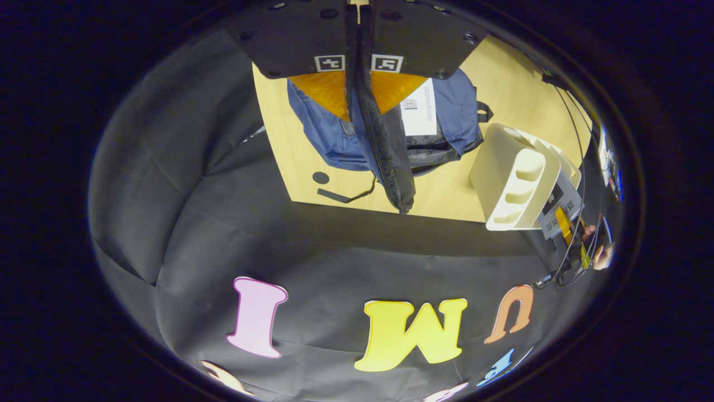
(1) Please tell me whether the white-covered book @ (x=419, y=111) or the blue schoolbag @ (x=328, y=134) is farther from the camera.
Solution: Comparing the white-covered book @ (x=419, y=111) with the blue schoolbag @ (x=328, y=134), the object at greater depth is the blue schoolbag.
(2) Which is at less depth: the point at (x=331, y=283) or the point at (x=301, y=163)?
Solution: Of the point at (x=331, y=283) and the point at (x=301, y=163), the one in front from the camera's view is the point at (x=331, y=283).
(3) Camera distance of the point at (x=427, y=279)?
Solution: The point at (x=427, y=279) lies at roughly 48.9 cm from the camera.
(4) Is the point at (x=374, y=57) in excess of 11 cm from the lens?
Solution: no
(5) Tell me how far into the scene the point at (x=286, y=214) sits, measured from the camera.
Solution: The distance from the camera to the point at (x=286, y=214) is 61.5 cm.
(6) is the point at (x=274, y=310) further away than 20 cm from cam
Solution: yes
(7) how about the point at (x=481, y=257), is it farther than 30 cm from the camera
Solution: yes
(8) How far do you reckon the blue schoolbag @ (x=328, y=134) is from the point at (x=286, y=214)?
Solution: The vector from the blue schoolbag @ (x=328, y=134) to the point at (x=286, y=214) has a length of 37.6 cm.
